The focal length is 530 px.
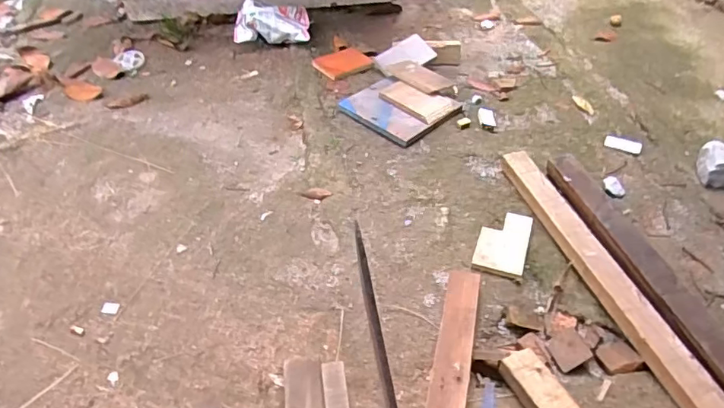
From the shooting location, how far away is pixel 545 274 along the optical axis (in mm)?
1074

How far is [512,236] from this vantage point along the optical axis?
1.119 m

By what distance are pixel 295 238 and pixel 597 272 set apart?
0.611 metres

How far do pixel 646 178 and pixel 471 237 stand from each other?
0.473 m

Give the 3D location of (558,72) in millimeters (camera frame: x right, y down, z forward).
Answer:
(595, -397, 1599)

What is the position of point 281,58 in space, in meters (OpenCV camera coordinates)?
(-0.259, -0.471, 1.708)

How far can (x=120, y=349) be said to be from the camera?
3.169ft

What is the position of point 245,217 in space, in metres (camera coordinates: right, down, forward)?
(-0.265, 0.030, 1.199)

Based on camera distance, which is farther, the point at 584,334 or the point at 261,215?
the point at 261,215

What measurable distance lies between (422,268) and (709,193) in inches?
27.44

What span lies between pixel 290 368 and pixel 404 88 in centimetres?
88.3

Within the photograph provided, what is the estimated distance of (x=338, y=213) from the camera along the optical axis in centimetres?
119.1

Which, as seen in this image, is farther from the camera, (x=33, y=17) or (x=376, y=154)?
(x=33, y=17)

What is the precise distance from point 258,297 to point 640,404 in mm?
695

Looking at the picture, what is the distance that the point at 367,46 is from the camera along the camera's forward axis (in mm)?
1775

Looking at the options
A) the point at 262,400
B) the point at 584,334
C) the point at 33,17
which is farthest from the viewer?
the point at 33,17

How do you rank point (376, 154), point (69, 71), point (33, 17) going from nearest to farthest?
point (376, 154), point (69, 71), point (33, 17)

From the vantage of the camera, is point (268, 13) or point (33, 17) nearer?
point (268, 13)

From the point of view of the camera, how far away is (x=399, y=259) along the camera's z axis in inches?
43.32

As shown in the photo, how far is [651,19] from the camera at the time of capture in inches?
71.65

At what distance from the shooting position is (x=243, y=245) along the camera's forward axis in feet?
3.722

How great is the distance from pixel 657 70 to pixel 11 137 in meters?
1.845

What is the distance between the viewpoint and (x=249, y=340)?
3.185 feet
